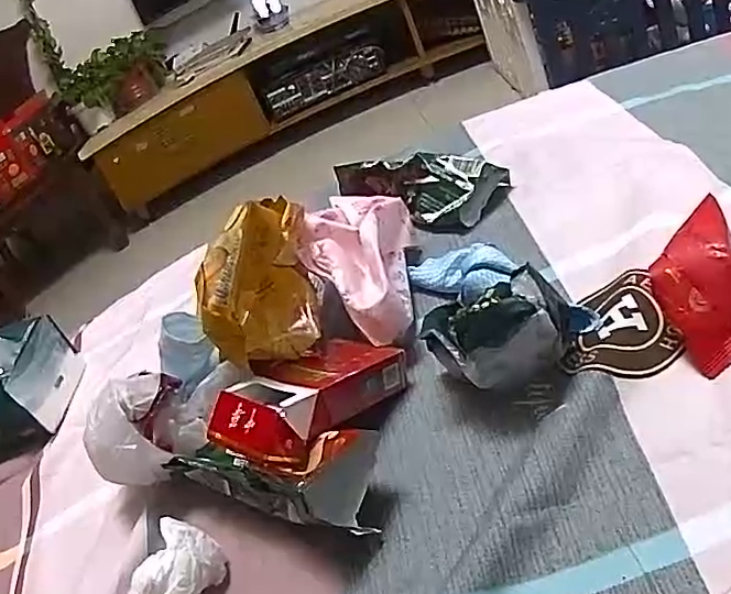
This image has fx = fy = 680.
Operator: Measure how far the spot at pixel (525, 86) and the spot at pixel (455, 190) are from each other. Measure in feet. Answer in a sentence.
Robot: The 3D distance between the spot at pixel (525, 86) and the spot at pixel (455, 190) comes to 4.8 feet.
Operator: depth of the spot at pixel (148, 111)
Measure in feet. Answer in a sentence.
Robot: The camera depth at the spot at pixel (148, 111) is 7.4 feet.
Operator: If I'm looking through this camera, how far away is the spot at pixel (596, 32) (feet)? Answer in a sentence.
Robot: The z-distance from the camera to the spot at pixel (596, 32) is 4.9 feet.
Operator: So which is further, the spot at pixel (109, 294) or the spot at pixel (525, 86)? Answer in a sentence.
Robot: Comparing the spot at pixel (525, 86) and the spot at pixel (109, 294), the more distant object is the spot at pixel (109, 294).
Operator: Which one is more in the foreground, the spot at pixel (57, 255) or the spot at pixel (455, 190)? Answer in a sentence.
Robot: Weighing the spot at pixel (57, 255) against the spot at pixel (455, 190) for camera distance, the nearer is the spot at pixel (455, 190).
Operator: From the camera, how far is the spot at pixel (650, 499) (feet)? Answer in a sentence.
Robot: Relative to the camera, the spot at pixel (650, 499) sits at a depth of 0.8 feet.
